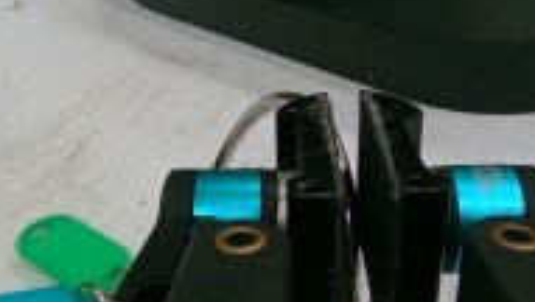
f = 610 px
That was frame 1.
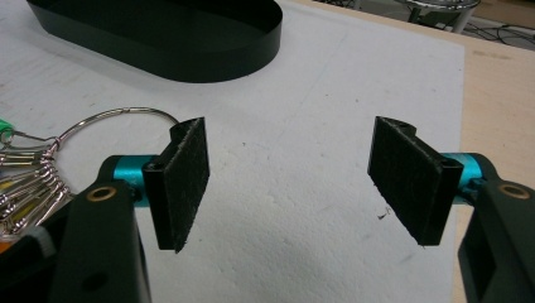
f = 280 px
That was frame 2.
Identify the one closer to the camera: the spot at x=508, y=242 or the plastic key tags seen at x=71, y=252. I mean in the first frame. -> The spot at x=508, y=242 is nearer the lens.
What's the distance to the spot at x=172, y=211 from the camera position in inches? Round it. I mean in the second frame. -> About 3 in.
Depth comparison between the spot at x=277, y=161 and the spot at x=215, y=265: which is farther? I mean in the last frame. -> The spot at x=277, y=161, by depth.
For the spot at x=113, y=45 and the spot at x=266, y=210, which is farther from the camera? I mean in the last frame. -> I think the spot at x=113, y=45.
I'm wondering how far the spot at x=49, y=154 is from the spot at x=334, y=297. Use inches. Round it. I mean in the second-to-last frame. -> Approximately 8 in.
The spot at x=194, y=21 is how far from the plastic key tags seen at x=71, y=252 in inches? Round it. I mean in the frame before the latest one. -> Looks like 5 in.
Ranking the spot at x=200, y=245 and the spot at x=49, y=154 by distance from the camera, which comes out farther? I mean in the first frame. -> The farther one is the spot at x=49, y=154.
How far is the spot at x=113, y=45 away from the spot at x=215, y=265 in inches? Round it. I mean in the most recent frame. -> They're about 9 in apart.
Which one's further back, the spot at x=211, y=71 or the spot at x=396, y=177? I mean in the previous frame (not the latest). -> Farther: the spot at x=211, y=71
